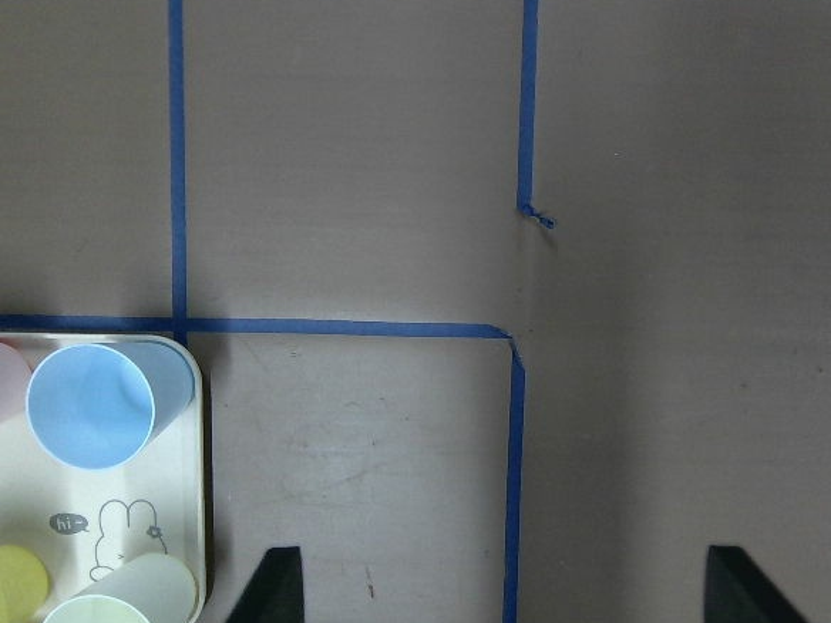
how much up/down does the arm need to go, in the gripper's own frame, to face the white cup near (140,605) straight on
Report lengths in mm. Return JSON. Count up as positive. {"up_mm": -145}
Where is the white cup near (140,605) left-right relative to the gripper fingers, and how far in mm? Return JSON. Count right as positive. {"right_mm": -212}
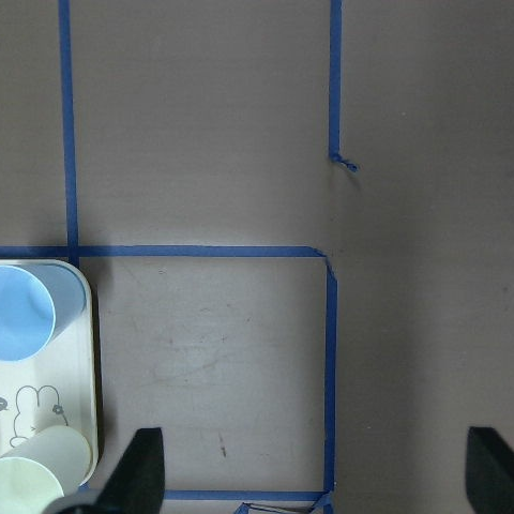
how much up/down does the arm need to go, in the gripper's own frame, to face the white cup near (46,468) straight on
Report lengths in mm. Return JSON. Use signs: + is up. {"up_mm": -137}
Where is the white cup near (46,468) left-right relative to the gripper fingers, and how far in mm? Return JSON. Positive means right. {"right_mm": -203}
